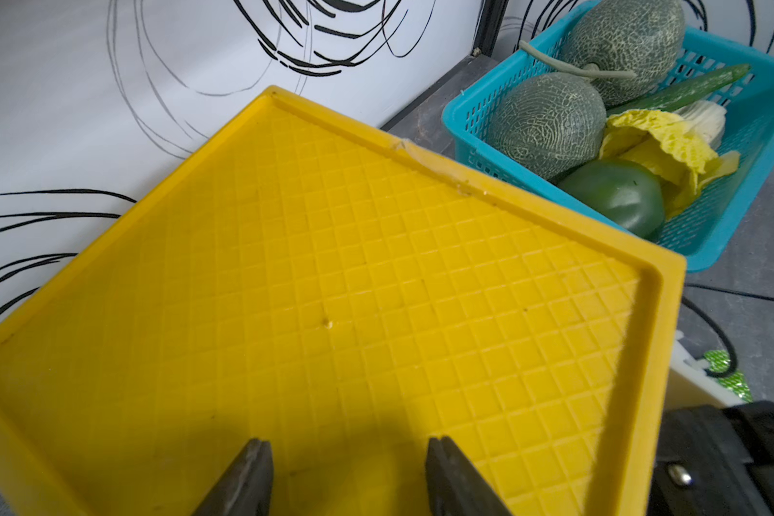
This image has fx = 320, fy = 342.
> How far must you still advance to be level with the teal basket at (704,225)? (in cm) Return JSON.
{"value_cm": 20.4}
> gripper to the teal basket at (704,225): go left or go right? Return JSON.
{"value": "right"}
